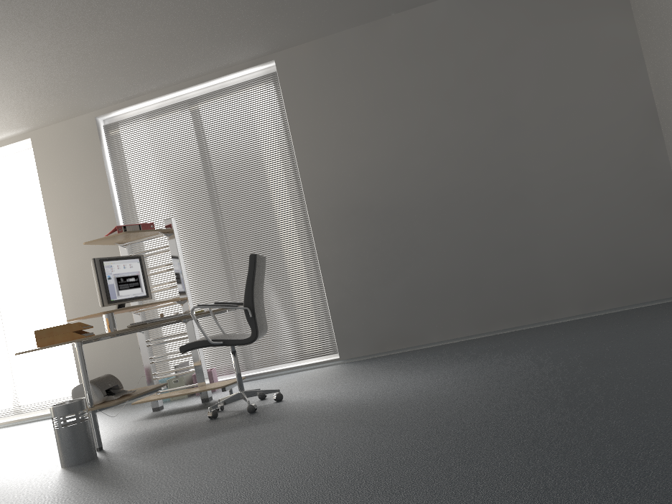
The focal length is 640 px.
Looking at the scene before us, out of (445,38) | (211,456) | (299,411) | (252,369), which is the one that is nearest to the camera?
(211,456)

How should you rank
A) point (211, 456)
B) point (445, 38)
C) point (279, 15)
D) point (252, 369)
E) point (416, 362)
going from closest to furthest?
point (211, 456)
point (416, 362)
point (279, 15)
point (445, 38)
point (252, 369)

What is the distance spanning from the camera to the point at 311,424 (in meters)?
3.47

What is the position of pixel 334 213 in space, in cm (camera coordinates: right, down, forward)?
(-2, -36, 590)

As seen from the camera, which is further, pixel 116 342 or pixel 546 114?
pixel 116 342

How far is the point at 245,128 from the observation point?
20.4 ft

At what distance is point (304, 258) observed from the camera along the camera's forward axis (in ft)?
19.9

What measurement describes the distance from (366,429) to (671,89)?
3520mm

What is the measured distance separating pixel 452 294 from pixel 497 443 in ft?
10.8

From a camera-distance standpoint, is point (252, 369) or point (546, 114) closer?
point (546, 114)

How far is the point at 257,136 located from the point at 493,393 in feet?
12.5

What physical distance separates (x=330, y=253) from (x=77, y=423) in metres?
2.76

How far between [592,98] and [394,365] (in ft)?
9.10

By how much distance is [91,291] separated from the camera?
6576 mm

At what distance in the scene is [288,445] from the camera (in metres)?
3.10

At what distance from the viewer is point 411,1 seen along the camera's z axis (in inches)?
219

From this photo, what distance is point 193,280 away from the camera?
20.8 feet

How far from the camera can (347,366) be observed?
5577 mm

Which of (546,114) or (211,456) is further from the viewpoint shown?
(546,114)

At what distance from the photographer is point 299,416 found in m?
3.79

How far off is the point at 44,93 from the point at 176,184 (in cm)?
142

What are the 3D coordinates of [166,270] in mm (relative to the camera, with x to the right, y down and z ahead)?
(-1442, 156, 5426)

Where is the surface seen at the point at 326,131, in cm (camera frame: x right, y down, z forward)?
(-9, -112, 592)
